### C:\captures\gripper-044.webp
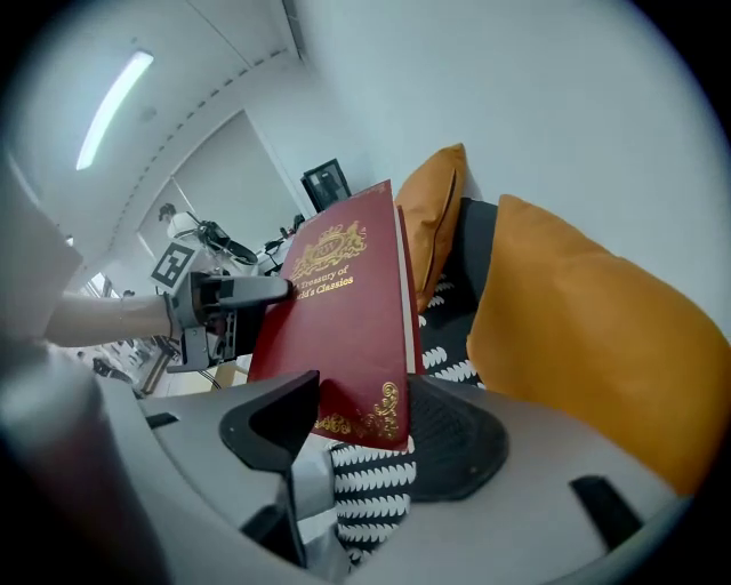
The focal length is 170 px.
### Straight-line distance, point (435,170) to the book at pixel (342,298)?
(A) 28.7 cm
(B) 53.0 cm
B

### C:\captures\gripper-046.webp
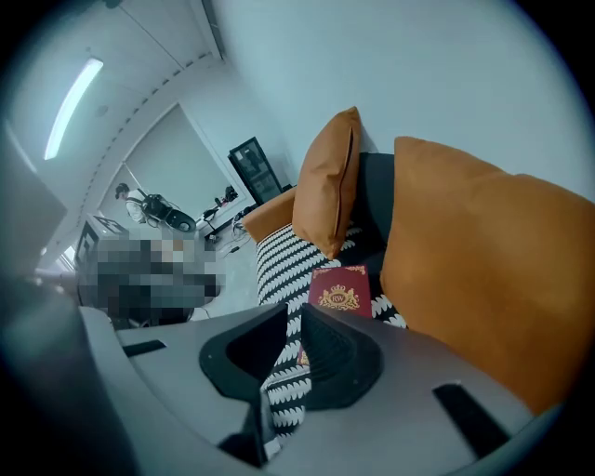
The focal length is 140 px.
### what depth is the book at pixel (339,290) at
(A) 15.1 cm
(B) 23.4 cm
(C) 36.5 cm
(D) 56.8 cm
C

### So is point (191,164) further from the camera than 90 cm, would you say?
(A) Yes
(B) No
A

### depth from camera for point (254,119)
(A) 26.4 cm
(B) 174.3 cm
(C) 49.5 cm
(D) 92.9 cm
B

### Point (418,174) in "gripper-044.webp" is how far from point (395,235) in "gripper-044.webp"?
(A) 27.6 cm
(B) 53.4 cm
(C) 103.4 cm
B

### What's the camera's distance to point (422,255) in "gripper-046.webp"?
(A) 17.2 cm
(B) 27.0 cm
A

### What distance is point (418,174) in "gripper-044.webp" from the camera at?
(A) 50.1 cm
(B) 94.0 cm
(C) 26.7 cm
A

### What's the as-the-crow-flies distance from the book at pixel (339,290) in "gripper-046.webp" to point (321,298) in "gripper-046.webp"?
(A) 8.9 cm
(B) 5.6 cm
B

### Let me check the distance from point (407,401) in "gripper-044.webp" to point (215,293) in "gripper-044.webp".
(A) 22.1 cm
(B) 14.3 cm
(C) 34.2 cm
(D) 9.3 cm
A

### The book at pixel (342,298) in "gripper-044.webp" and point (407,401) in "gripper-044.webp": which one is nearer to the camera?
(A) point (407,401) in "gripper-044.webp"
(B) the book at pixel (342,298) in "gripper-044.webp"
A

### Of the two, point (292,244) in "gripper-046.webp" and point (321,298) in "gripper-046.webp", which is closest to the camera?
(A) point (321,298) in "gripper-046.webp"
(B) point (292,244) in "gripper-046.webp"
A

